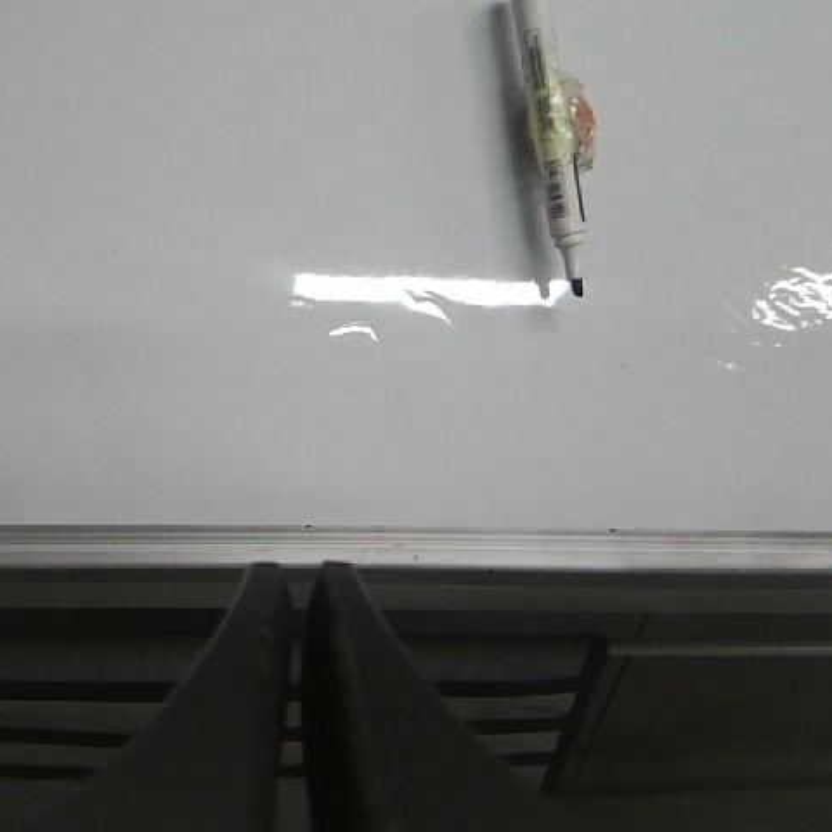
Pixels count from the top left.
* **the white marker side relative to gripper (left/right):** Right.
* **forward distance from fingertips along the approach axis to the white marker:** 26.4 cm.
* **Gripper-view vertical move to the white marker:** Up.
